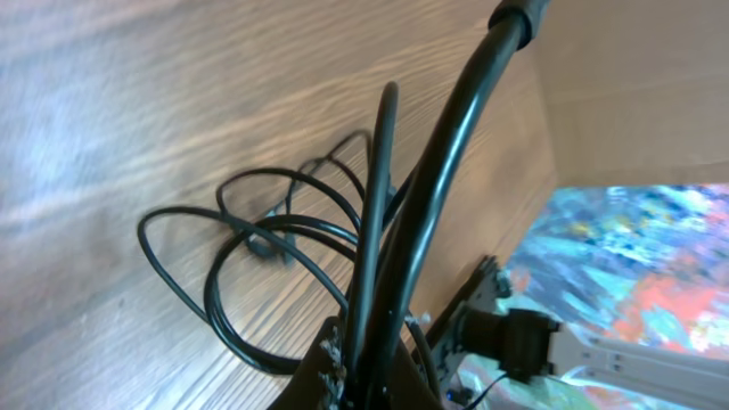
### What's the camera depth reading for the point at (306, 365)?
Approximately 6.7 cm.

### What's the distance from my viewpoint to the point at (317, 326)?
It's roughly 39.7 cm from the lens.

### How far off is the point at (474, 42) from whoever took this picture?
63.2 cm.

### Looking at this photo, what's the depth of the point at (463, 140)?
The depth is 7.1 cm.

### What depth would a depth sensor at the camera report for the point at (604, 290)?
The depth is 101.4 cm.

### How long would a straight line from the point at (411, 212) to the point at (463, 140) be?
That's roughly 1.7 cm.

### Can you tell how far the point at (411, 212) is from the camera?
Depth: 7.2 cm.

### what depth is the point at (65, 248) at
24.8 cm, roughly.

